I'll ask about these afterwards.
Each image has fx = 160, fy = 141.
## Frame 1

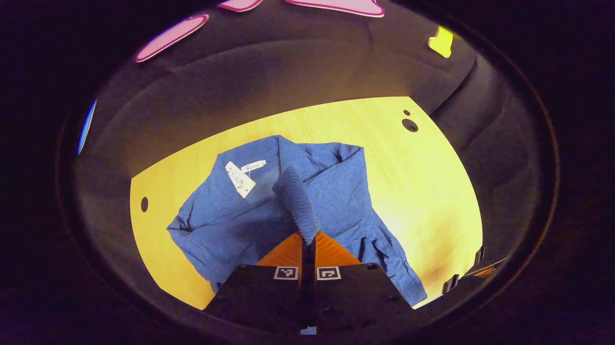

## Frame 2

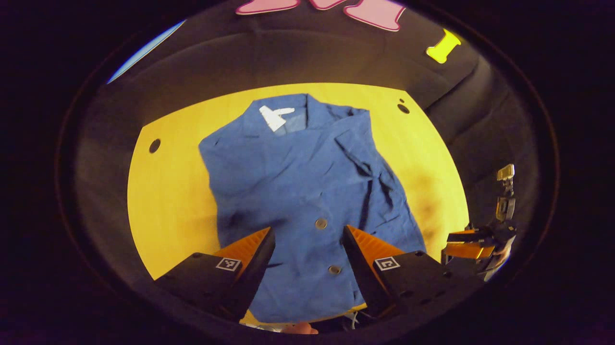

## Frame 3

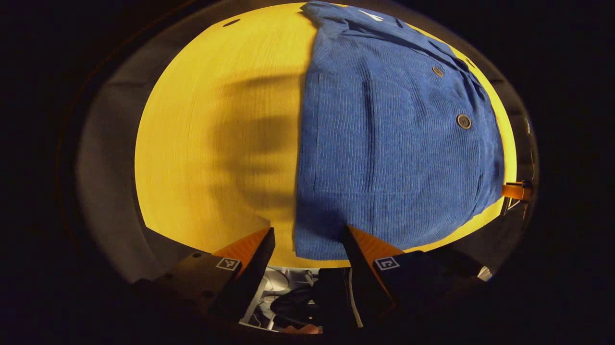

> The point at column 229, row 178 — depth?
6.2 in
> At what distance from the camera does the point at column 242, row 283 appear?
2.3 in
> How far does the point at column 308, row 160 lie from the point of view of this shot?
5.7 in
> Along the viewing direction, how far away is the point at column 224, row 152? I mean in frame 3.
6.1 in
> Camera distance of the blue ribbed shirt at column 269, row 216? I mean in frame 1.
10.3 in
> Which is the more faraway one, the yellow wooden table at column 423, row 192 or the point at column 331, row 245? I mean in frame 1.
The yellow wooden table at column 423, row 192
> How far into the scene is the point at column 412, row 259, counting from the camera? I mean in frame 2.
2.5 in
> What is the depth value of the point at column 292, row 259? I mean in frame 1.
3.4 in
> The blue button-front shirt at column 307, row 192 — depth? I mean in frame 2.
11.5 in
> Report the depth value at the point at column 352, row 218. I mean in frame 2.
10.8 in
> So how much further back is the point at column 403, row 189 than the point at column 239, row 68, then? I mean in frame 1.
4.6 in
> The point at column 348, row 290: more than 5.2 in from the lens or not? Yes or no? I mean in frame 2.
Yes
